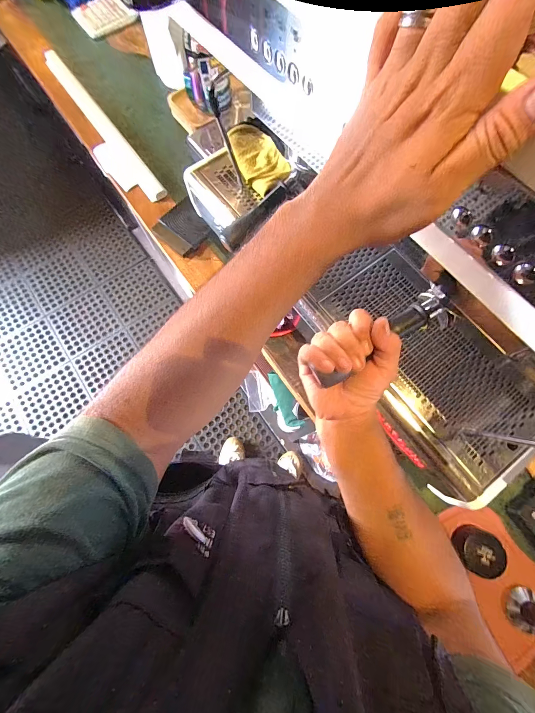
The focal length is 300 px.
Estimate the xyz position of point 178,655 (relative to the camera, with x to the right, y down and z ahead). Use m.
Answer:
(-0.049, 0.165, 0.164)

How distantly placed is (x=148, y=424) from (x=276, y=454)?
119.5cm

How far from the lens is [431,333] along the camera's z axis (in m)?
0.44

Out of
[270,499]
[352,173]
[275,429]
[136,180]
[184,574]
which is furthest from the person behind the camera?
[275,429]

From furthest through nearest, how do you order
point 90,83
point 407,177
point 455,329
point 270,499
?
point 90,83 → point 455,329 → point 270,499 → point 407,177

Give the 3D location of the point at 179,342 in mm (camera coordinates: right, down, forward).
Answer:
(-65, -11, 222)

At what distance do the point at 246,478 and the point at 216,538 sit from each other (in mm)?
143

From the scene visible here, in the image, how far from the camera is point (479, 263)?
216mm

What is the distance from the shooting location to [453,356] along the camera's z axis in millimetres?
430

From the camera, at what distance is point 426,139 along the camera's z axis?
15.6 centimetres

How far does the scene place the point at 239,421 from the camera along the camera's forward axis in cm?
139.8

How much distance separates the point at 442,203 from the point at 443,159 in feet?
0.07

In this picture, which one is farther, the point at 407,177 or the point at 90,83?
the point at 90,83

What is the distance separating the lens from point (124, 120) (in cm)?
79.0

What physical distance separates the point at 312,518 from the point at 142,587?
0.605 ft

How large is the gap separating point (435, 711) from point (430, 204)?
0.952 ft

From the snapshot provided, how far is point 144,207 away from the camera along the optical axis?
0.68m

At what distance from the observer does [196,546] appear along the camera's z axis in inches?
9.37

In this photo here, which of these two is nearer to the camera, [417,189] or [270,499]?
[417,189]

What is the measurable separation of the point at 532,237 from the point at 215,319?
0.675 feet

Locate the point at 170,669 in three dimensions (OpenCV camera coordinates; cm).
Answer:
(-5.1, 16.6, 15.8)

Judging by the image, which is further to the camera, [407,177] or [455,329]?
[455,329]

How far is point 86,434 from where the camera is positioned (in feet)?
0.70
